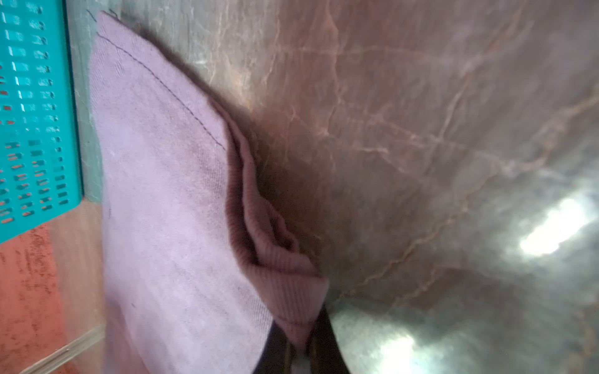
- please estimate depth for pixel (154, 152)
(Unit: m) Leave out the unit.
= 0.125
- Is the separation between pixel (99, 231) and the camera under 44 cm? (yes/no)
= yes
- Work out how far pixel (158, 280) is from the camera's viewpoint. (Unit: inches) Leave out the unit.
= 6.4
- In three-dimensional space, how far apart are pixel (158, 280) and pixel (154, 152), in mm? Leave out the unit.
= 97
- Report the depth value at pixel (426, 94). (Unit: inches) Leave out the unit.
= 2.4
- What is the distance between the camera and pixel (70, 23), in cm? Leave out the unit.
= 18.2
